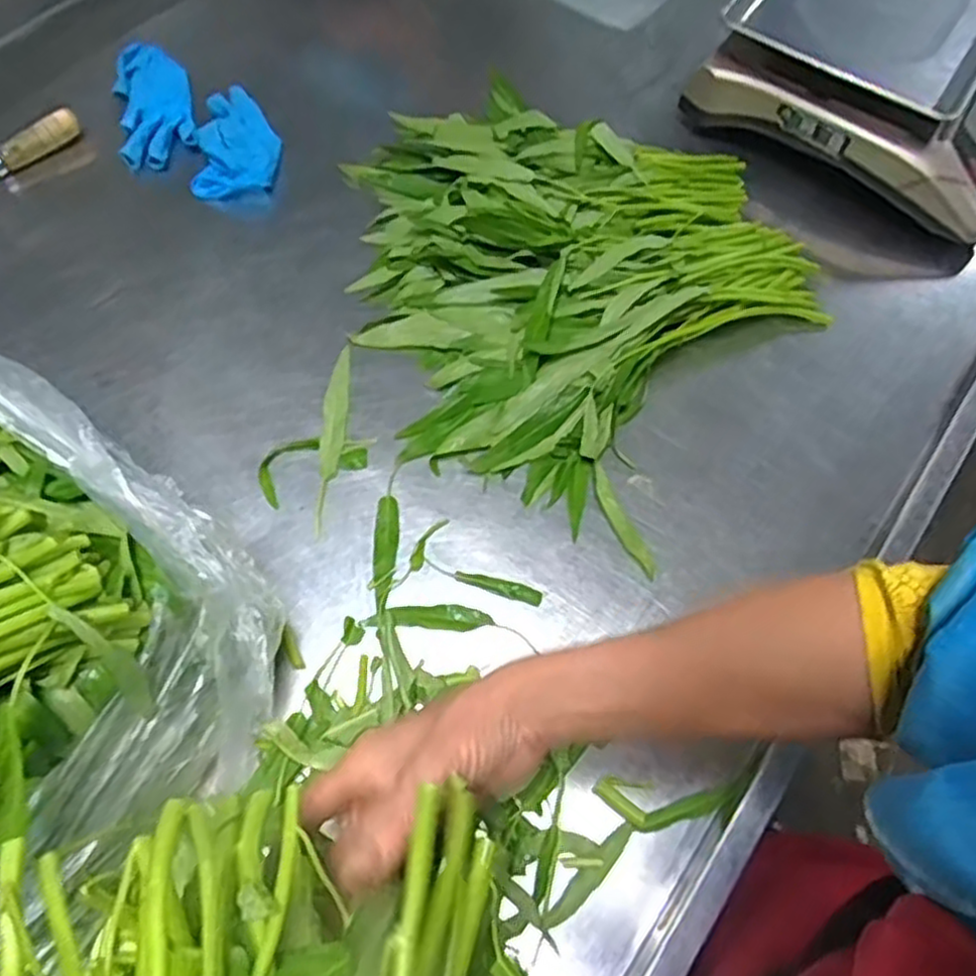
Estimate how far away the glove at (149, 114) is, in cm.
79.6
